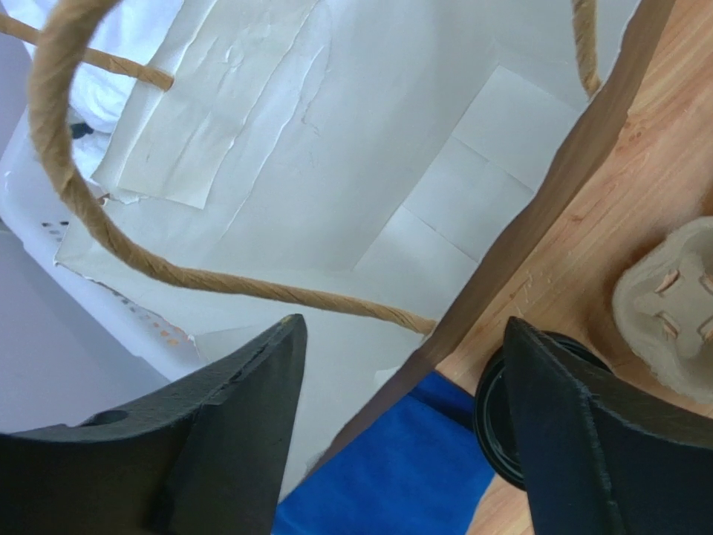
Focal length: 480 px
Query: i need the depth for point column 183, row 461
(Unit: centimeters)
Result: 6.9
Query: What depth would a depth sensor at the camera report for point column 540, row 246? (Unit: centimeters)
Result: 36.1
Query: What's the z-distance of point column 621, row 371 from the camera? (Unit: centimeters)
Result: 33.7
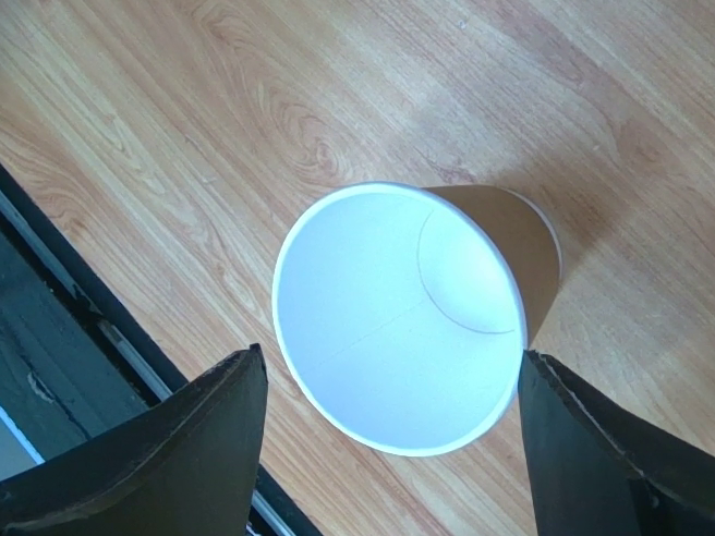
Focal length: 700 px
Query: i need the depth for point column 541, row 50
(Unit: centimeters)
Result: 26.4
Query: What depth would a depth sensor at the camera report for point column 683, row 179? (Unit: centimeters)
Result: 24.8
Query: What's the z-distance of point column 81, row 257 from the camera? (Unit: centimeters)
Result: 44.3
